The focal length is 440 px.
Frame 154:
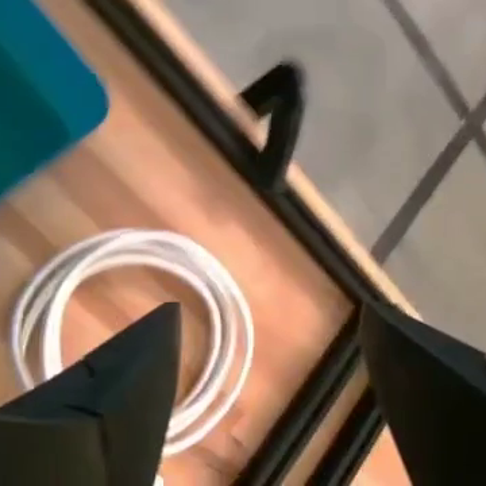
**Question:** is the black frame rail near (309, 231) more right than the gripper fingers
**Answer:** yep

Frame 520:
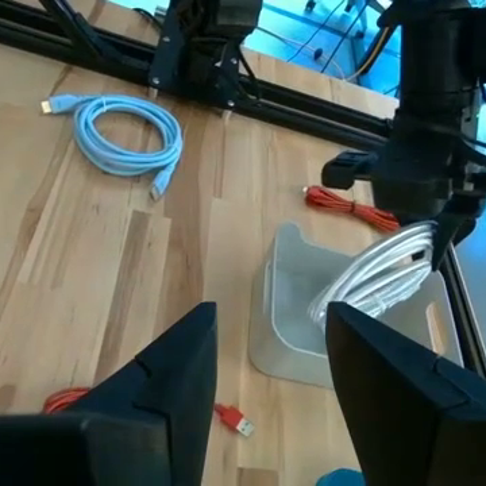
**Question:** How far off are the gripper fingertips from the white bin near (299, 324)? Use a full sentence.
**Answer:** The gap from the gripper tips to the white bin near (299, 324) is around 368mm.

